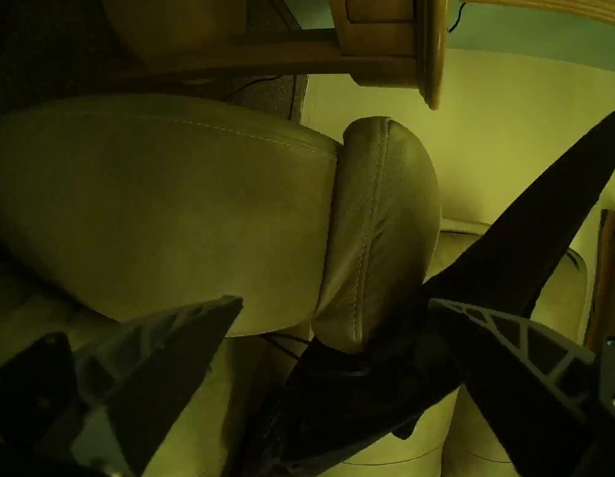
From this vantage point, how far off is the point at [597, 225]?
913 mm
Between the point at [190, 243] and the point at [333, 167], how much farther out is the latter?
38 mm
How far into the scene is the point at [195, 177], counting from the camera?
159 mm
